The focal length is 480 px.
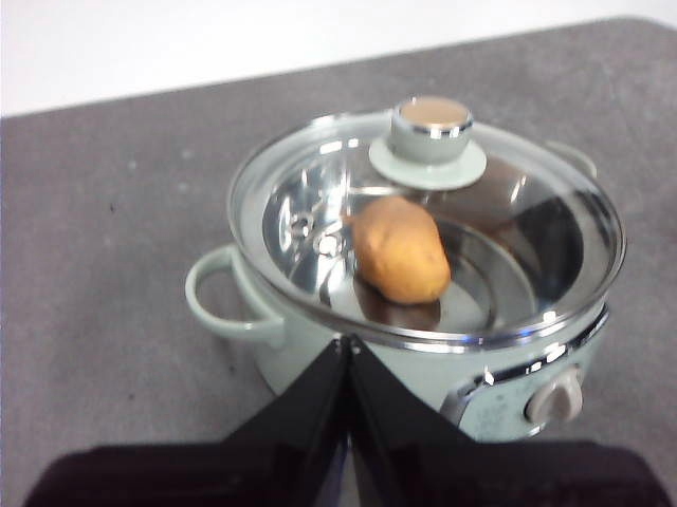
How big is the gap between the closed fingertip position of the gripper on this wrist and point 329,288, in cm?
24.2

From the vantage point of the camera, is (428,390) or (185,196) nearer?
(428,390)

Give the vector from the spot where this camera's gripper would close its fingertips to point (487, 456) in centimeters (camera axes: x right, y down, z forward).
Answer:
(1.6, -0.4, -7.8)

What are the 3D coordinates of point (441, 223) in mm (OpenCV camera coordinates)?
(78, -25, 393)

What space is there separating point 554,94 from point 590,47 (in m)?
0.227

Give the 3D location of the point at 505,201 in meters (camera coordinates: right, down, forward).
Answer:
(0.121, -0.041, 0.369)

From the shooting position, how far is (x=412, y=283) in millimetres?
335

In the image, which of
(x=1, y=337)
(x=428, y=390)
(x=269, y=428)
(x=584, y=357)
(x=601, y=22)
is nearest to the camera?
(x=269, y=428)

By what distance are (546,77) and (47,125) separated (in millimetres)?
726

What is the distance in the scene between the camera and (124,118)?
0.650 metres

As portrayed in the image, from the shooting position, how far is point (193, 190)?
535mm

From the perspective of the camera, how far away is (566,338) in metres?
0.239

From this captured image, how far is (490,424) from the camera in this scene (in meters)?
0.260

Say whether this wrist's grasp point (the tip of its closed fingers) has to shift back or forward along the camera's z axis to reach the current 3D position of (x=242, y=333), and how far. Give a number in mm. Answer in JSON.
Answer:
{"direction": "forward", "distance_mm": 122}

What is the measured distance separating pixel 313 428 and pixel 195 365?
0.316 metres

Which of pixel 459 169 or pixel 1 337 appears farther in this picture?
pixel 1 337

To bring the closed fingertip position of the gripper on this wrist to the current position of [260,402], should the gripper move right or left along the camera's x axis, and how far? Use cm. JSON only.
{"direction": "left", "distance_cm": 6.2}

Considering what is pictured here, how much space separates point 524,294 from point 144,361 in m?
0.298

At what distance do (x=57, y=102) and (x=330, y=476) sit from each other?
2.416ft

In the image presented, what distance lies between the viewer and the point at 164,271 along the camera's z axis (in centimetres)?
44.5

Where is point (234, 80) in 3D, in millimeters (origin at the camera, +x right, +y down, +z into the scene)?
(-172, -267, 740)

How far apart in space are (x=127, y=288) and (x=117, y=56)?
0.397m

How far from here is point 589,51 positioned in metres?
0.842

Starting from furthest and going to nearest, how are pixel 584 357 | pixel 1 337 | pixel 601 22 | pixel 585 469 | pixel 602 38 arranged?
1. pixel 601 22
2. pixel 602 38
3. pixel 1 337
4. pixel 584 357
5. pixel 585 469

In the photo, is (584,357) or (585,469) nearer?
(585,469)

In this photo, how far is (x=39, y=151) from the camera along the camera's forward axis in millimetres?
590

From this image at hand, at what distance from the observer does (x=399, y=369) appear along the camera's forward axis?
234mm
